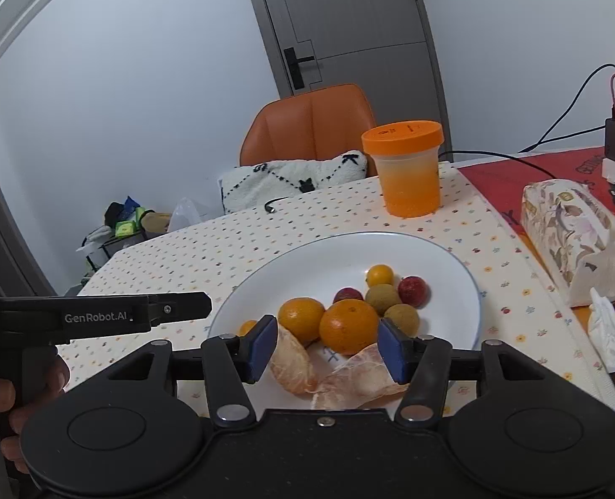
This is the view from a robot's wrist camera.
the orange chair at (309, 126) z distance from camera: 94 centimeters
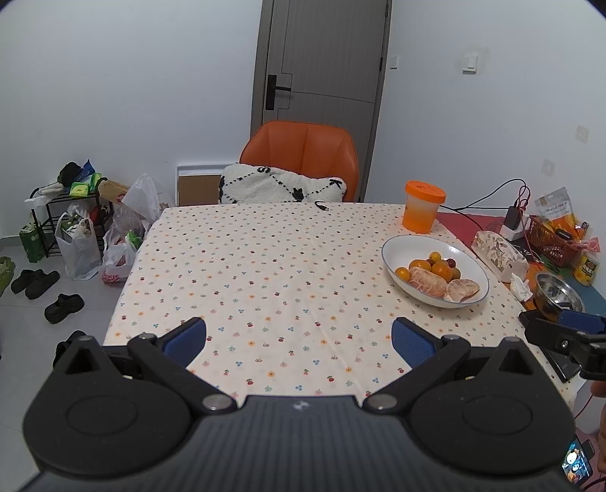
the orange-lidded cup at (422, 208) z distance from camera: 61 centimeters
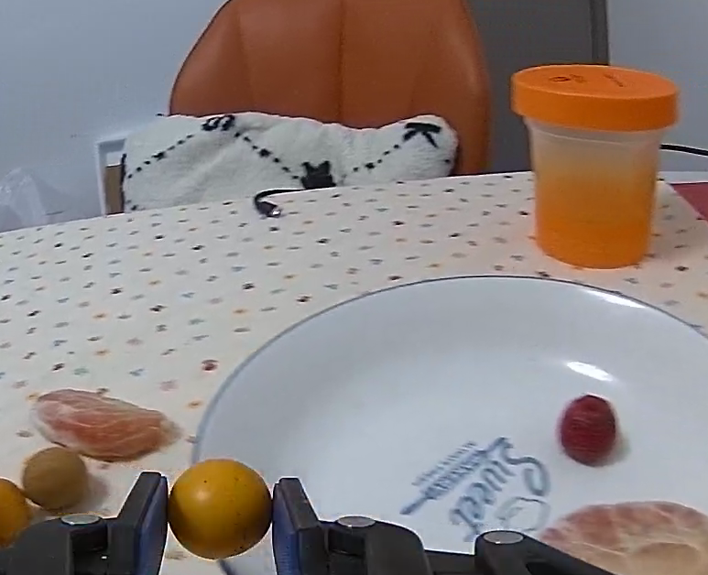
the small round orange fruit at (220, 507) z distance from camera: 12 centimeters
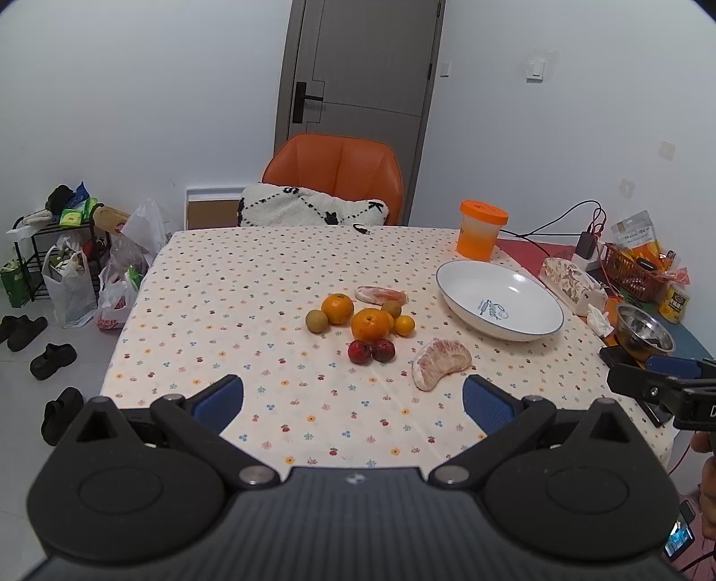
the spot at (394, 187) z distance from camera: 104 centimeters
